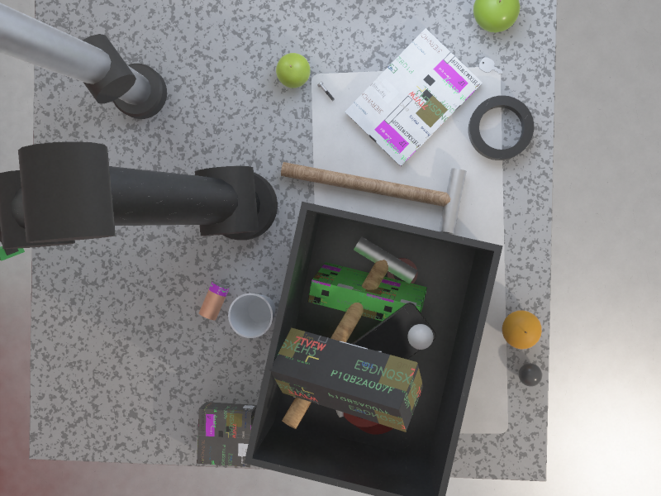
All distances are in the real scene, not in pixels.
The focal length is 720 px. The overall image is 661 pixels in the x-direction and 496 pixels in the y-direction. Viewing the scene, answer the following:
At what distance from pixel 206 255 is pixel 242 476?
1081mm

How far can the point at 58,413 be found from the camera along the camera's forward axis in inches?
52.46

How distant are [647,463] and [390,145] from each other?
138.4 centimetres

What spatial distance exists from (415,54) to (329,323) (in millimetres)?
495

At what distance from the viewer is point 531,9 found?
1.258 metres

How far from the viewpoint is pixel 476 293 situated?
44.68 inches

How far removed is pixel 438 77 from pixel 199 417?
0.721 metres

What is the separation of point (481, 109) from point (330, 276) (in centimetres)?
38.5

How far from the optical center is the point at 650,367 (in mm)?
2062

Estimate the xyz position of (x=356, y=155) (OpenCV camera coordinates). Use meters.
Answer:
(0.046, -0.165, 1.282)

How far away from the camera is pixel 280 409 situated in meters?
1.296

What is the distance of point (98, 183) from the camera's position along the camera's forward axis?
79.4 centimetres

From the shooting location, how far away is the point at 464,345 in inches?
44.70

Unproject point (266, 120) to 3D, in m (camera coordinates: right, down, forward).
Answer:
(-0.115, -0.228, 1.296)

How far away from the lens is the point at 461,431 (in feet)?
4.181

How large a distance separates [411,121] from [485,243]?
1.020ft

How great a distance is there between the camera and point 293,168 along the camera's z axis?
1.266 m

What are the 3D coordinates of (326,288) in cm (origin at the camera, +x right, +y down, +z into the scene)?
(-0.6, 6.7, 118.4)
